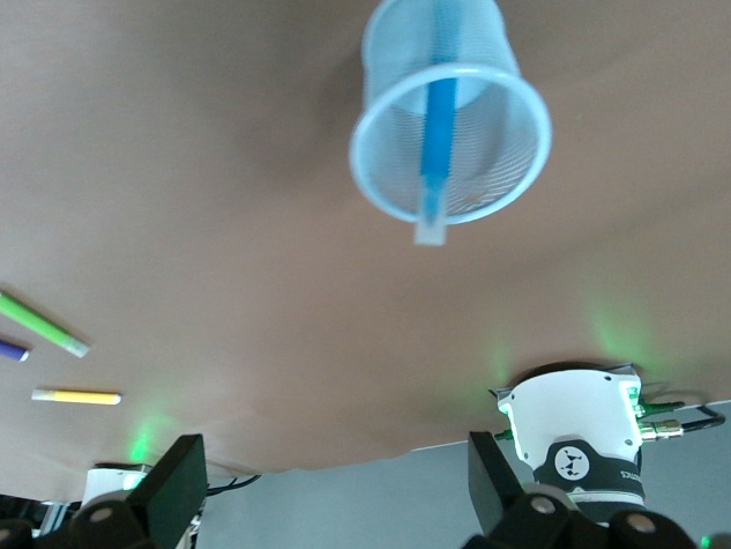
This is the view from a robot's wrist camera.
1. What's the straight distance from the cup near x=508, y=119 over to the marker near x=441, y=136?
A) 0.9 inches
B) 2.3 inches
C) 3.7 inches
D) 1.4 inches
D
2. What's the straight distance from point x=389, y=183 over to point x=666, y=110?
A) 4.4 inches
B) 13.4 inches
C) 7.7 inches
C
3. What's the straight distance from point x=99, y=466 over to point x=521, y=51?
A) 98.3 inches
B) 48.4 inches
B
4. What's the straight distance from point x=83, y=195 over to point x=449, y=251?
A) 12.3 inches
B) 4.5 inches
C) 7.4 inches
A
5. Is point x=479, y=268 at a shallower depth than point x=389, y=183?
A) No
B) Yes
A
